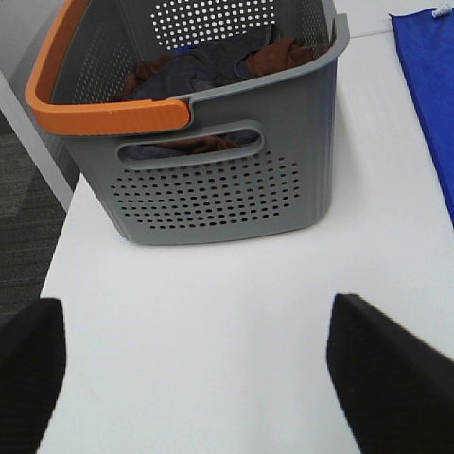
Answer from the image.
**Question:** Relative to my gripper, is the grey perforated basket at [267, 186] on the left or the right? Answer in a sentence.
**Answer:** Relative to the gripper, the grey perforated basket at [267, 186] is on the right.

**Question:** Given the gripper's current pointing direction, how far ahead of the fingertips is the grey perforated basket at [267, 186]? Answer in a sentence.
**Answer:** Counting only the direction the gripper points, the grey perforated basket at [267, 186] is ahead of the jaw tips by 290 mm.

